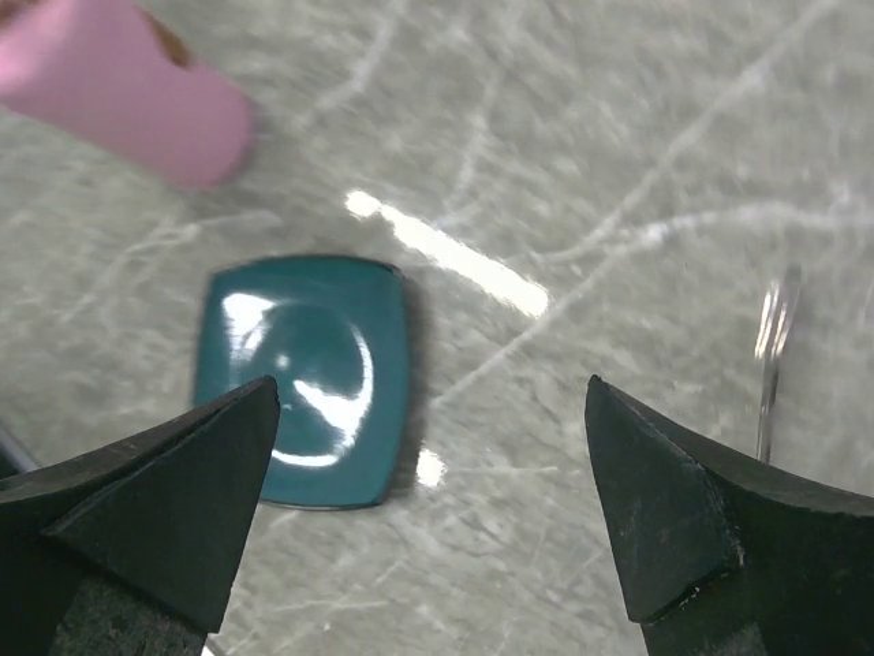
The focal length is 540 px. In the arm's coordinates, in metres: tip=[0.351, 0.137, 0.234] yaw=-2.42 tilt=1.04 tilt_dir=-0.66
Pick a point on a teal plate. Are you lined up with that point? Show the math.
Teal plate: at (314, 321)
Spot straight below the gripper: (544, 397)
Error right in the picture ~ -0.168 m
Error up in the picture ~ 0.056 m
Picture right, in the arm's axes = (cos(yaw), sin(yaw)) = (cos(-2.42), sin(-2.42)) = (-0.751, -0.661)
Picture up, in the arm's axes = (-sin(yaw), cos(yaw)) = (0.661, -0.751)
Move = error right * picture right + error up * picture up = -0.168 * (-0.751, -0.661) + 0.056 * (0.661, -0.751) = (0.163, 0.069) m
Goal = tip + move = (0.351, 0.137) + (0.163, 0.069) = (0.514, 0.206) m
Distance to move = sqrt(0.163**2 + 0.069**2) = 0.177 m
Lined up (within 0.02 m)? 0.177 >= 0.02, so no
